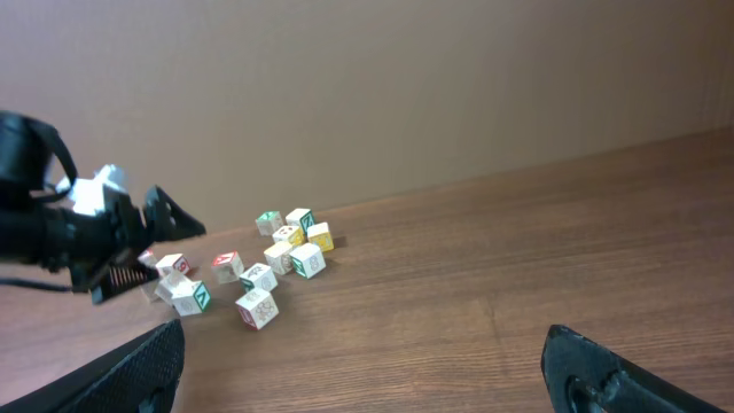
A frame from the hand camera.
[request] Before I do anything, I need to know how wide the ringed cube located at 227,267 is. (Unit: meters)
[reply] approximately 0.04 m
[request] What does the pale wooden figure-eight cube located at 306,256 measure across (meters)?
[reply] approximately 0.04 m
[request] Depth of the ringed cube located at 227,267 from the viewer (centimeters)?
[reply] approximately 50 cm
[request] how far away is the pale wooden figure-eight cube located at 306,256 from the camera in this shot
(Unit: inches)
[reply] approximately 18 in
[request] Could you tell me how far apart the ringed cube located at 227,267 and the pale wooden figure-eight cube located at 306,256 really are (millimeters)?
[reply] approximately 119 mm
